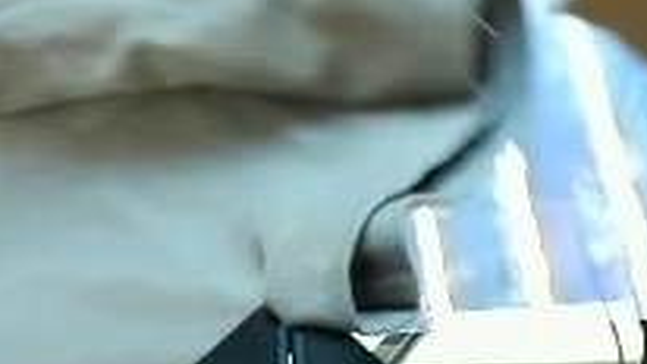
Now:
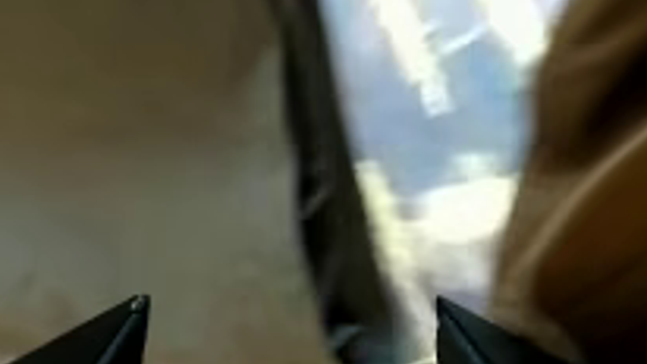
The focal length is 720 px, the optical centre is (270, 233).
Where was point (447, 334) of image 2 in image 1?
on the gripper
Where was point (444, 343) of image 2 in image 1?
on the gripper
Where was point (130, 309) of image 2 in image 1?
on the gripper
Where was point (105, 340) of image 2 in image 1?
on the gripper
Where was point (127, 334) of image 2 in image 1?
on the gripper
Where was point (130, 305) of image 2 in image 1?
on the gripper
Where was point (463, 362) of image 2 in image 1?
on the gripper
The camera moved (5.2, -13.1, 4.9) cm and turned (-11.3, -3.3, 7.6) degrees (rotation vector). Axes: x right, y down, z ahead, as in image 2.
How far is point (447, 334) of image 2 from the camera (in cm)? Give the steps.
Match in image 1: it moves with the camera, so can't triangulate
Depth by eye ~ 15.4 cm
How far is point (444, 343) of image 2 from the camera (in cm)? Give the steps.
Match in image 1: it moves with the camera, so can't triangulate
Depth by eye ~ 15.7 cm
